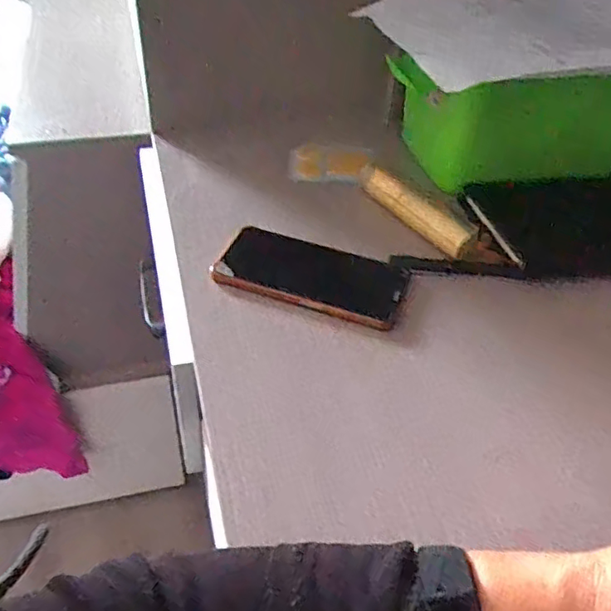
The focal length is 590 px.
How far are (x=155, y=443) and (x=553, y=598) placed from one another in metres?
0.993

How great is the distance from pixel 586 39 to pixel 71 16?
0.754 metres

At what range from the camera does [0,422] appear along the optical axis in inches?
37.30

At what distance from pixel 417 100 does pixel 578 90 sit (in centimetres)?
15.9

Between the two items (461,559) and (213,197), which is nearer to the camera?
(461,559)

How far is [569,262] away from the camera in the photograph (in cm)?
58.1

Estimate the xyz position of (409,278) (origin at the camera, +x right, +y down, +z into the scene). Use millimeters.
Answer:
(92, -24, 524)

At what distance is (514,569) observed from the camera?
0.898ft

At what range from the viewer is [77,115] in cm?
91.2

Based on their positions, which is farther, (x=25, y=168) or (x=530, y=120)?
(x=25, y=168)

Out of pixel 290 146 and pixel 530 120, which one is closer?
pixel 530 120

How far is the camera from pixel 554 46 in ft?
1.853

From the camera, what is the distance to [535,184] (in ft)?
2.031

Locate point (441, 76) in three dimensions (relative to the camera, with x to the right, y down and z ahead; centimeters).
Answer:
(11.4, -19.2, 49.8)

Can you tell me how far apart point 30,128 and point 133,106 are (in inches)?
12.51

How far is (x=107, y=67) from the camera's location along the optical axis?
1008 mm

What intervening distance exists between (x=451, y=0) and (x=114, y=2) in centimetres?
66.4

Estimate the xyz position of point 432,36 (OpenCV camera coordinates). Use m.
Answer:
(0.118, -0.249, 0.548)

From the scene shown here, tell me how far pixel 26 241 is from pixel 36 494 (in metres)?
0.542

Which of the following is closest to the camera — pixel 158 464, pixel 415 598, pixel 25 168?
pixel 415 598

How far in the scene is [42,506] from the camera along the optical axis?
3.709 feet

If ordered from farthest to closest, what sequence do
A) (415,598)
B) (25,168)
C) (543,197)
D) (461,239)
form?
(25,168) → (543,197) → (461,239) → (415,598)

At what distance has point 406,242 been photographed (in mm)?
681
